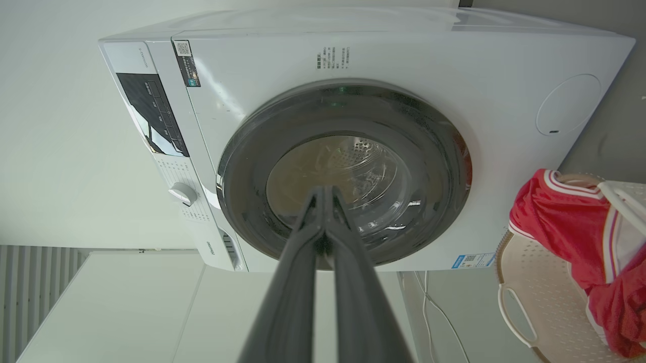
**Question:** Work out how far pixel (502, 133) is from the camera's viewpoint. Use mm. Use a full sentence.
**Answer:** Pixel (502, 133) has a depth from the camera of 443 mm.

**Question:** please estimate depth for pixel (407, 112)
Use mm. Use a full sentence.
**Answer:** The estimated depth of pixel (407, 112) from the camera is 377 mm.

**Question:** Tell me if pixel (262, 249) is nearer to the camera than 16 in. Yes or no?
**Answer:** No.

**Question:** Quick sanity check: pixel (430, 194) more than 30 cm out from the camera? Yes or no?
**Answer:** Yes.

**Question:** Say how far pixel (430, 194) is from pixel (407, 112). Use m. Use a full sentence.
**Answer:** Between pixel (430, 194) and pixel (407, 112), the distance is 0.202 m.

